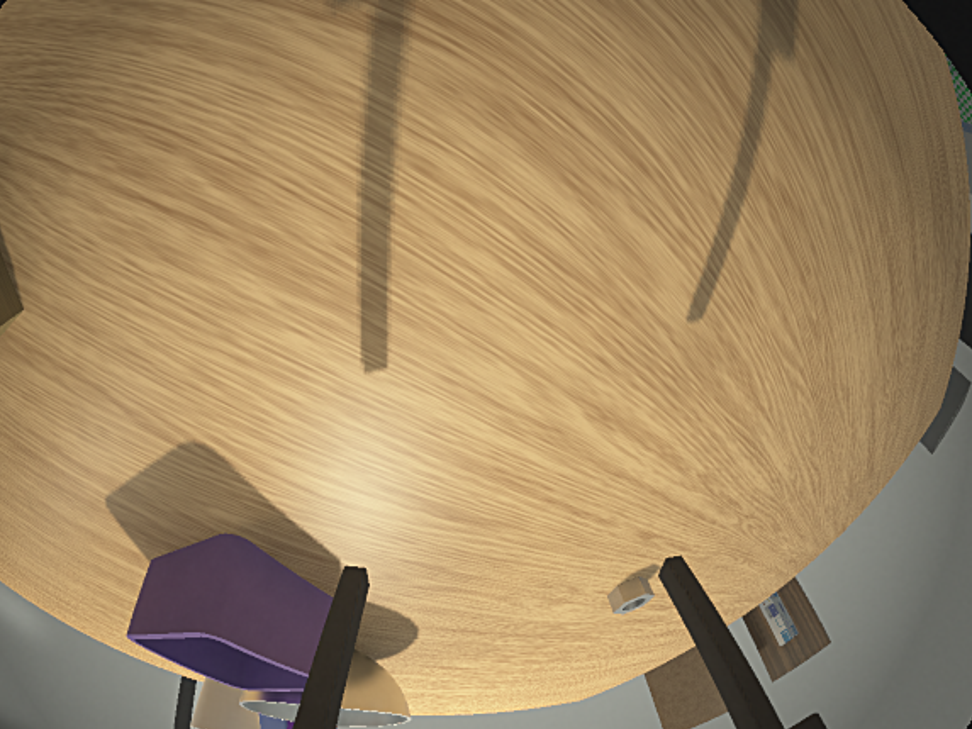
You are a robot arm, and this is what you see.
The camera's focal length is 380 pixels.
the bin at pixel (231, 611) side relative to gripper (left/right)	left
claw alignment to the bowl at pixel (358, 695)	left by 0.091 m, down by 0.173 m
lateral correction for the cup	left
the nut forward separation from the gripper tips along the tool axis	0.095 m
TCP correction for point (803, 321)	right by 0.153 m, up by 0.087 m
